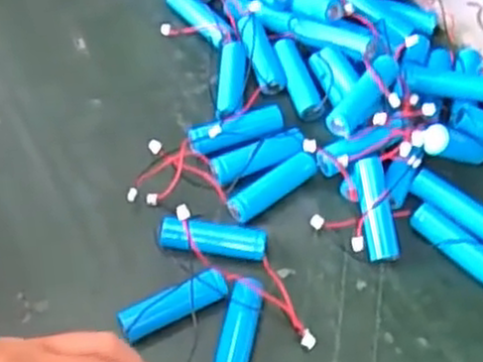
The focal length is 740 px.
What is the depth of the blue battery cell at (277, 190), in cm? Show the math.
Endpoints: (231, 214), (315, 157)
Real size ≈ 5.2 cm
Apparent size = √((315 − 231)² + (214 − 157)²) = 102 px
Depth = focal length × real size ÷ apparent size = 740 × 5.2 ÷ 102 = 37.7 cm
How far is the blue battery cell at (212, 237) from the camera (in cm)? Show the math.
Endpoints: (158, 230), (266, 247)
Real size ≈ 5.2 cm
Apparent size = √((266 − 158)² + (247 − 230)²) = 109 px
Depth = focal length × real size ÷ apparent size = 740 × 5.2 ÷ 109 = 35.3 cm
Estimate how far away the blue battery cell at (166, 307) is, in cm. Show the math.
Endpoints: (121, 330), (225, 279)
Real size ≈ 5.3 cm
Apparent size = √((225 − 121)² + (330 − 279)²) = 116 px
Depth = focal length × real size ÷ apparent size = 740 × 5.3 ÷ 116 = 33.8 cm
